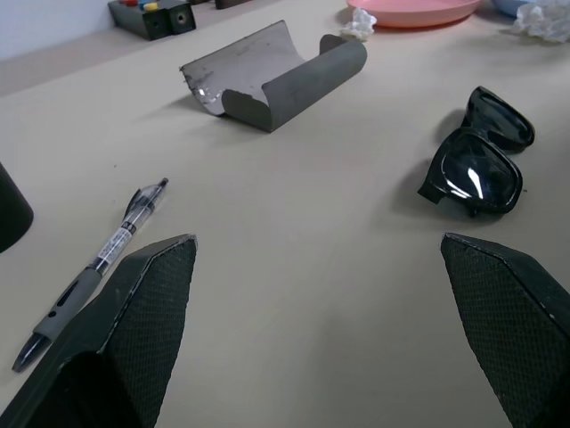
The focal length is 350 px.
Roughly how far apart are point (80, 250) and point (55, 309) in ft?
0.140

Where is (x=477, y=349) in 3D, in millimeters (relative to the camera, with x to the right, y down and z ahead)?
(45, 32, 82)

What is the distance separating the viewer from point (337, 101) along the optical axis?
11.83 inches

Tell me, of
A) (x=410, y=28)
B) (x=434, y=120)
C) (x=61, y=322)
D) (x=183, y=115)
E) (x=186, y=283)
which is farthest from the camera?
(x=410, y=28)

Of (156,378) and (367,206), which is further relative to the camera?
(367,206)

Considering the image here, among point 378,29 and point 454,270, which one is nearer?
point 454,270

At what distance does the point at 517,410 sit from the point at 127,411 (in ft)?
0.238

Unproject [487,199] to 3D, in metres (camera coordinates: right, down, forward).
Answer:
(0.108, -0.009, 0.185)

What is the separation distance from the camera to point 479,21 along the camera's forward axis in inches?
16.45

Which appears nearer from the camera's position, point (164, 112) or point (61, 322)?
point (61, 322)

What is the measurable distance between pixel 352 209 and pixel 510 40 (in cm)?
31.6

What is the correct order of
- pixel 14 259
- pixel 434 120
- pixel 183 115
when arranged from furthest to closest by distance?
pixel 183 115 > pixel 434 120 > pixel 14 259

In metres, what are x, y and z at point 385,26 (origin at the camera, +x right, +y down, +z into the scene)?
(0.127, -0.242, 0.442)

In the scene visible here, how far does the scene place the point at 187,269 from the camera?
9.5 centimetres

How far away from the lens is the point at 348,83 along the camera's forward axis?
327mm

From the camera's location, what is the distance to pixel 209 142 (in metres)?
0.273

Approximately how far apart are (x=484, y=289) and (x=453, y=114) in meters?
0.221

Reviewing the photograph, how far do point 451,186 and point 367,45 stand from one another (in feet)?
0.908

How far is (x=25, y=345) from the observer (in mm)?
155

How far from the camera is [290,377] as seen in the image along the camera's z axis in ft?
0.426

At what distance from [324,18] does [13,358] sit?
514 mm

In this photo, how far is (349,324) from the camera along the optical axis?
145 mm

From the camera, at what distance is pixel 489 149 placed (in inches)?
8.07
